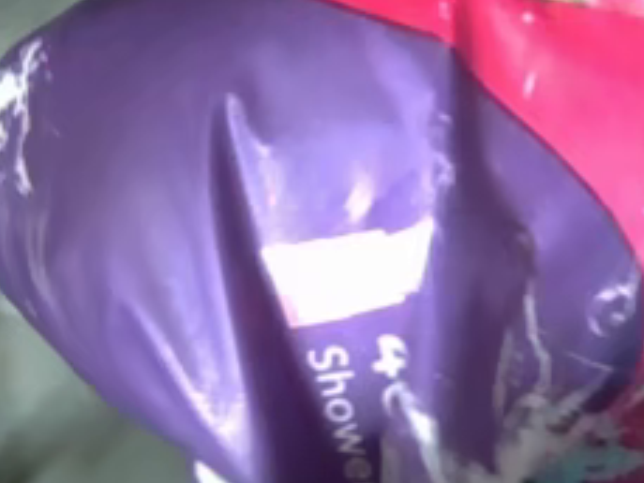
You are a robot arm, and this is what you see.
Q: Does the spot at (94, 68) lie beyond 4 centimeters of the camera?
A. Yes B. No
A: A. Yes
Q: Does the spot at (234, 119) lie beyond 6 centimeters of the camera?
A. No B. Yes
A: B. Yes
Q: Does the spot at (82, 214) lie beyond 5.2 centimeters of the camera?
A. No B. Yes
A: B. Yes
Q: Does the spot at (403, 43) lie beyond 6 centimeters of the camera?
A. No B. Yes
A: B. Yes
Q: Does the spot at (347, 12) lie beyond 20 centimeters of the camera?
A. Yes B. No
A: B. No
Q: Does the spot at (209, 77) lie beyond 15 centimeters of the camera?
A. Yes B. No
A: B. No
